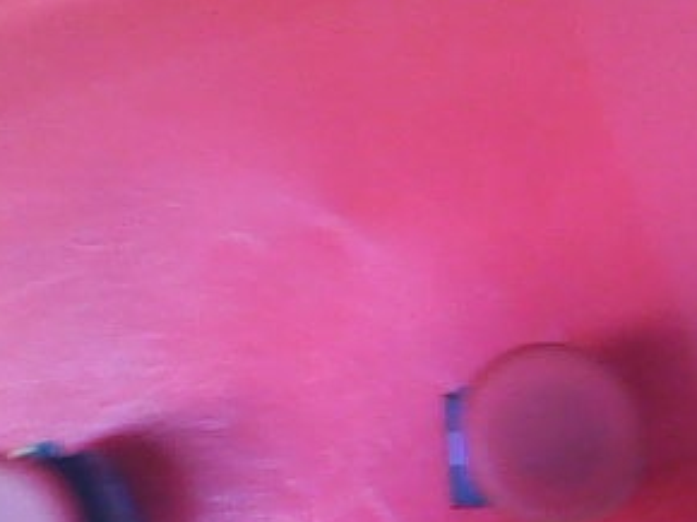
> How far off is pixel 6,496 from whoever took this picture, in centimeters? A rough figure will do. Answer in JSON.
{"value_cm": 24}
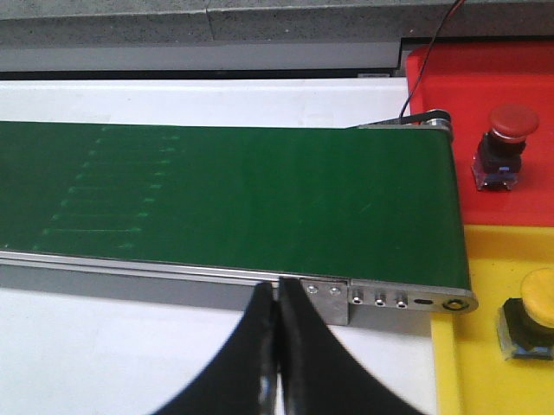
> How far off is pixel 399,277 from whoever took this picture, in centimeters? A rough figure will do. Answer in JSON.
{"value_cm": 28}
